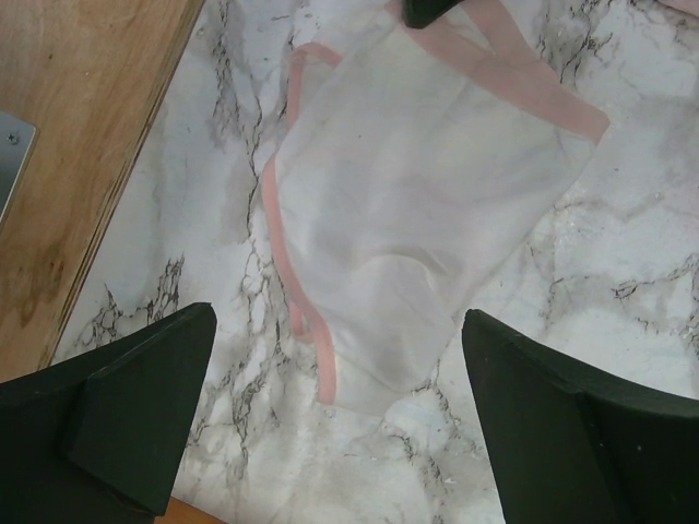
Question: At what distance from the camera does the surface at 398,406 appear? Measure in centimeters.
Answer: 25.5

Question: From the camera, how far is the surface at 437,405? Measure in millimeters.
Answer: 252

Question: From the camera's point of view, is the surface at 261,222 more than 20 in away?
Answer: No

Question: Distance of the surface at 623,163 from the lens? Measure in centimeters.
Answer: 23.4

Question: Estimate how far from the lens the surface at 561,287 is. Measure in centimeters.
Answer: 24.0

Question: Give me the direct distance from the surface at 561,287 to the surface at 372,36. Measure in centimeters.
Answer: 18.2

